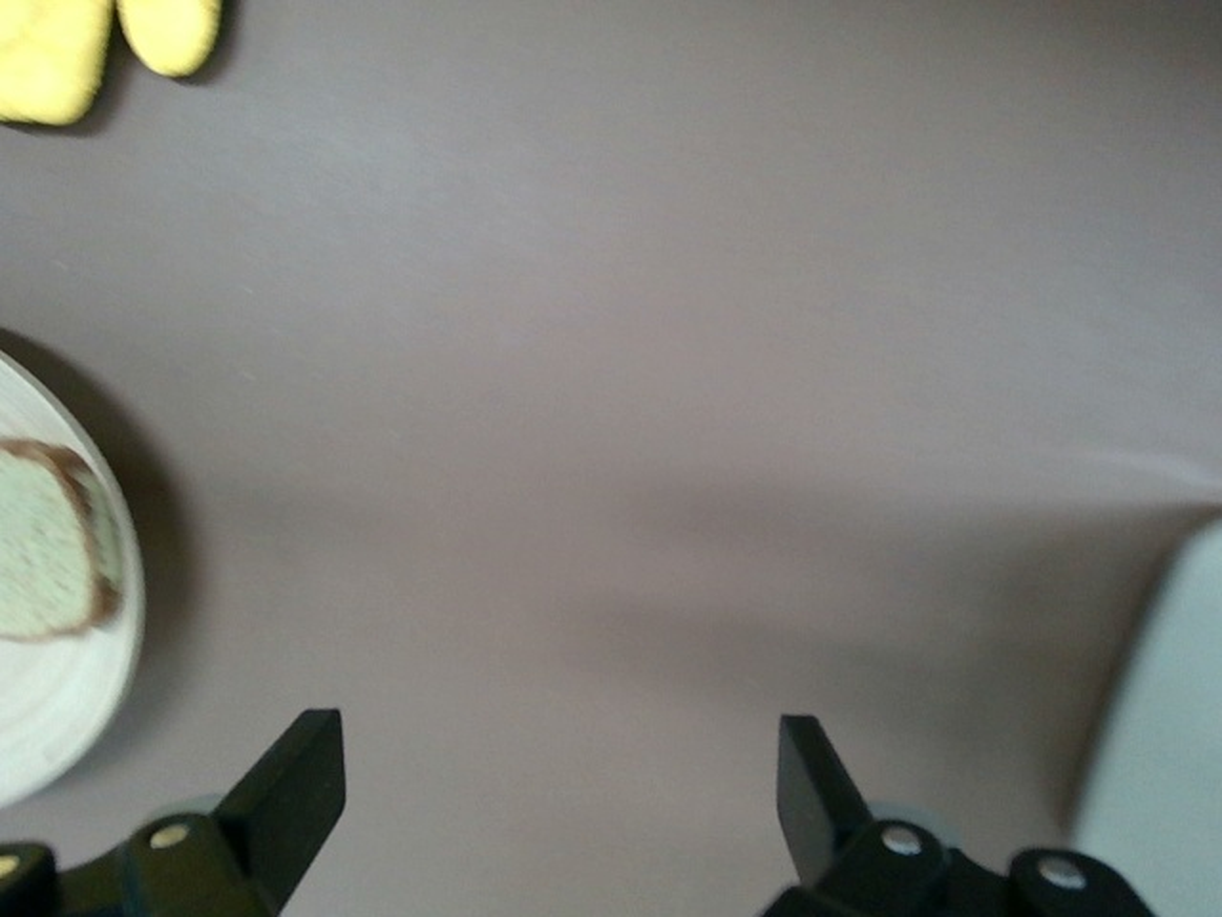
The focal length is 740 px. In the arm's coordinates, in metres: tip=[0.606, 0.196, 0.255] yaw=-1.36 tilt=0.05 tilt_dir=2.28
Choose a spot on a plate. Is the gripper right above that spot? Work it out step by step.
Plate: at (65, 682)
Spot straight below the gripper: (613, 503)
Error right in the picture ≈ -0.325 m
Error up in the picture ≈ -0.105 m
Picture right, in the arm's axes = (cos(yaw), sin(yaw)) = (cos(-1.36), sin(-1.36)) = (0.209, -0.978)
Picture up, in the arm's axes = (-sin(yaw), cos(yaw)) = (0.978, 0.209)
Move = error right · picture right + error up · picture up = -0.325 · (0.209, -0.978) + (-0.105) · (0.978, 0.209) = (-0.171, 0.296) m
Target = tip + move = (0.606, 0.196) + (-0.171, 0.296) = (0.435, 0.492) m
Distance to move = √((-0.171)² + 0.296²) = 0.342 m
Lined up (within 0.02 m)? 0.342 ≥ 0.02, so no
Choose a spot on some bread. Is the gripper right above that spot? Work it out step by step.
Bread: at (62, 562)
Spot straight below the gripper: (613, 503)
Error right in the picture ≈ -0.283 m
Error up in the picture ≈ -0.020 m
Picture right, in the arm's axes = (cos(yaw), sin(yaw)) = (cos(-1.36), sin(-1.36)) = (0.209, -0.978)
Picture up, in the arm's axes = (-sin(yaw), cos(yaw)) = (0.978, 0.209)
Move = error right · picture right + error up · picture up = -0.283 · (0.209, -0.978) + (-0.020) · (0.978, 0.209) = (-0.079, 0.273) m
Target = tip + move = (0.606, 0.196) + (-0.079, 0.273) = (0.527, 0.469) m
Distance to move = √((-0.079)² + 0.273²) = 0.284 m
Lined up (within 0.02 m)? 0.284 ≥ 0.02, so no
